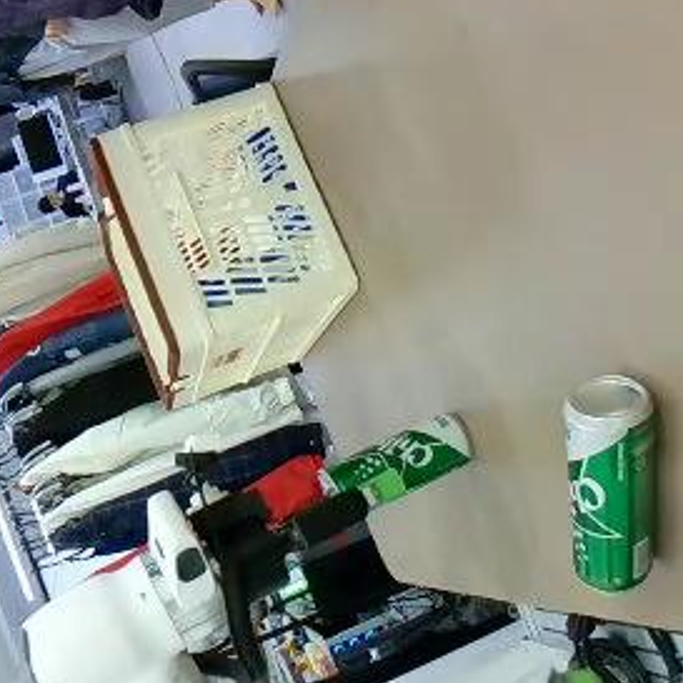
> Given the can seen at (609, 411) and the basket seen at (231, 261), return the one closer to the camera.
the can
> The can seen at (609, 411) width? Roughly is fine.
about 5 centimeters
> how far is it the basket seen at (231, 261) to the can seen at (609, 411)
Roughly is fine.
about 48 centimeters
